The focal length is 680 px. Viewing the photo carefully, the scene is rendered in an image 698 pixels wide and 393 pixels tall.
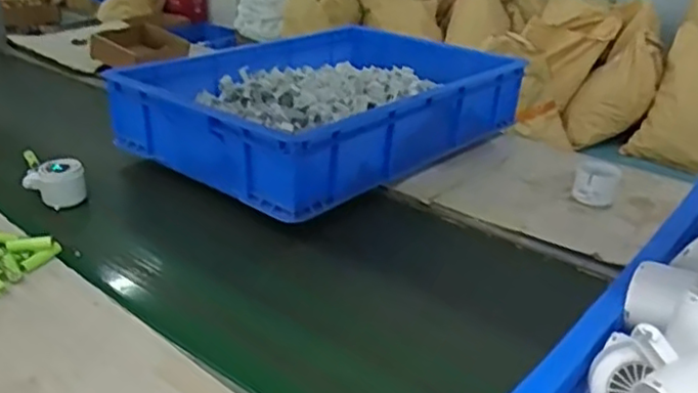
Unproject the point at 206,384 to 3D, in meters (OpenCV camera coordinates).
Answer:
(-0.124, 0.163, 0.593)

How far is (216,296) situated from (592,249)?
0.576 m

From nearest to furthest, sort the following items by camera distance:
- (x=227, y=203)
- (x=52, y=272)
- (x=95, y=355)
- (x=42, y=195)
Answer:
(x=95, y=355) → (x=52, y=272) → (x=42, y=195) → (x=227, y=203)

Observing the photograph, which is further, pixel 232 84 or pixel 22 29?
pixel 22 29

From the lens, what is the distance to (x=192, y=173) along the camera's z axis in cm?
97.0

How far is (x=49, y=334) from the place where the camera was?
0.676m

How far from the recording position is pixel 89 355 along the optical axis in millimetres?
654

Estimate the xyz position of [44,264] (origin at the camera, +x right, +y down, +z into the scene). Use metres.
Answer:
(-0.346, 0.077, 0.776)

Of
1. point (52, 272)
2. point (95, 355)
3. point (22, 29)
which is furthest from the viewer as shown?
point (22, 29)

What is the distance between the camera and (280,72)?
4.000ft

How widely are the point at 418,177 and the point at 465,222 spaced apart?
0.422 ft

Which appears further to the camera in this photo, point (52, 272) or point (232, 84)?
point (232, 84)

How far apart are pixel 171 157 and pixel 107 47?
0.467 m

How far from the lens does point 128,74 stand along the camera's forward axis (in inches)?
39.11

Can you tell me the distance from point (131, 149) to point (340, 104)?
31.7 centimetres

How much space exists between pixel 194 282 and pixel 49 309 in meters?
0.403

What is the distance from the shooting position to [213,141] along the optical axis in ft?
2.939

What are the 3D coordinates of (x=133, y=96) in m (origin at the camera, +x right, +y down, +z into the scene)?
(-0.307, -0.142, 0.973)

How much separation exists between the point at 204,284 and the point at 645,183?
70.5cm

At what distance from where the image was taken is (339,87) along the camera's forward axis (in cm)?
109.1

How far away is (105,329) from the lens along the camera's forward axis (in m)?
0.674

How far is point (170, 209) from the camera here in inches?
41.37

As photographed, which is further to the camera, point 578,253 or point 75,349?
point 578,253
